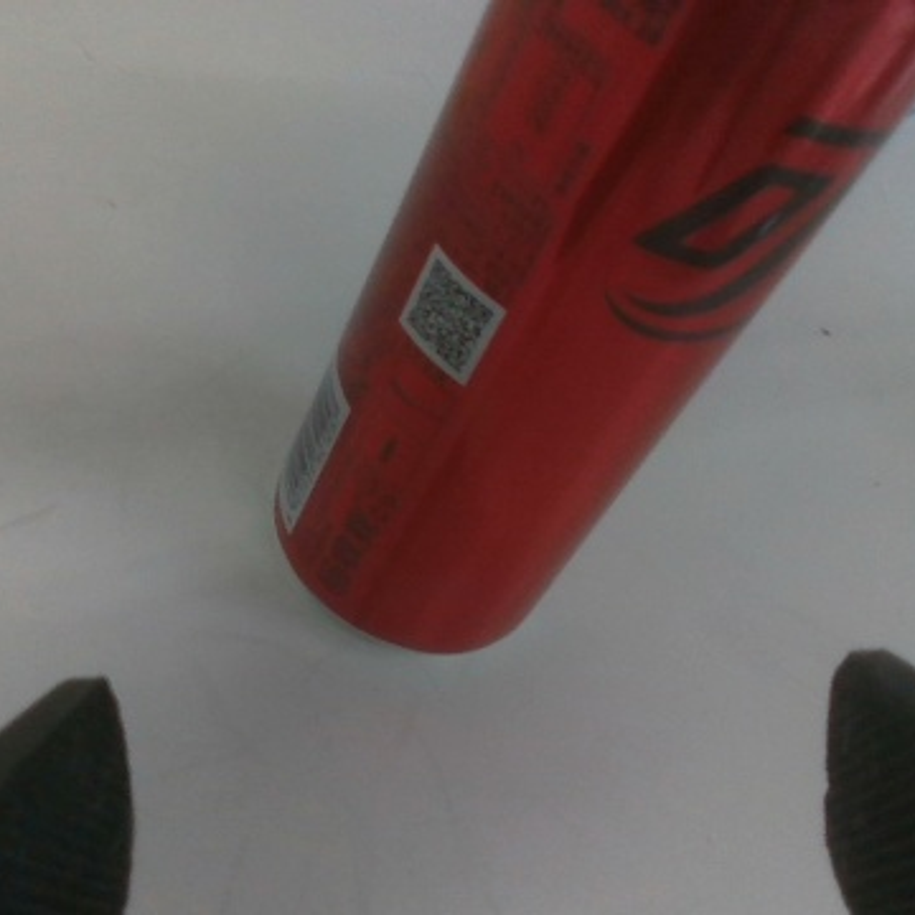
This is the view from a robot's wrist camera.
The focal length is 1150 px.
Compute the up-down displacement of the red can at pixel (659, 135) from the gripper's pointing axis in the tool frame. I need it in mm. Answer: up: 58 millimetres
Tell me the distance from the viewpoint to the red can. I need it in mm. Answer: 146 millimetres
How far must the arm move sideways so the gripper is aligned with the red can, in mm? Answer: right: 24 millimetres
